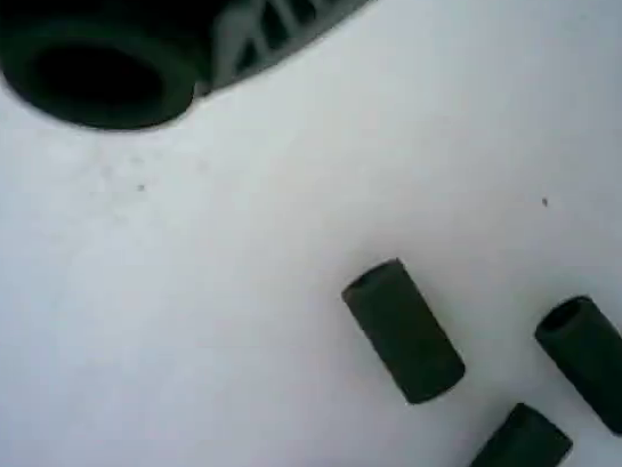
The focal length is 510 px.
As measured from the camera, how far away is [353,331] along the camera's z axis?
0.992 ft

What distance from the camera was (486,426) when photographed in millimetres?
295

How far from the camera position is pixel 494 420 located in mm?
297

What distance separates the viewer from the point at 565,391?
0.305m

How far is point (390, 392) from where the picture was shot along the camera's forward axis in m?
0.296

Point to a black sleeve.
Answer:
[99,73]
